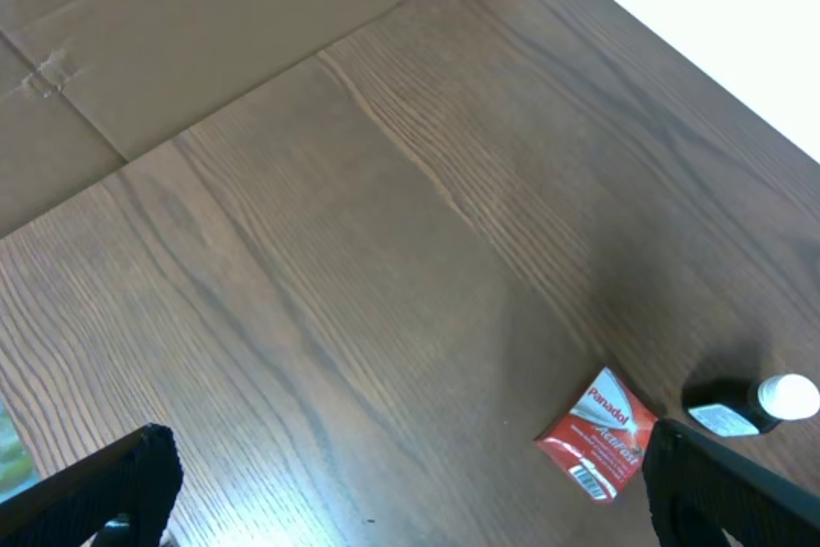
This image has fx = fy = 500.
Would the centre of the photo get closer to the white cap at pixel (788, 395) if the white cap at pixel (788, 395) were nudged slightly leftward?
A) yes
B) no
A
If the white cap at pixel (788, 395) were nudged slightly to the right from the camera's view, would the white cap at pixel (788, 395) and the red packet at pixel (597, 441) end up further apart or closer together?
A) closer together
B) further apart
B
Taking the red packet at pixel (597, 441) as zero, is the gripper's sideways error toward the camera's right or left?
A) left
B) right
A
